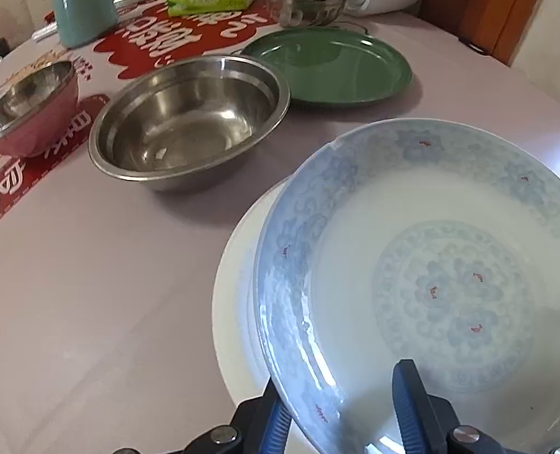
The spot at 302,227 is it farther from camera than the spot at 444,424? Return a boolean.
true
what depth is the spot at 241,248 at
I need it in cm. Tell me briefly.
Roughly 20 centimeters from the viewpoint.
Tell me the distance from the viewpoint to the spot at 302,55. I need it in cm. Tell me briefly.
About 34 centimeters.
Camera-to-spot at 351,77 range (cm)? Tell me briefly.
32 centimeters or so.
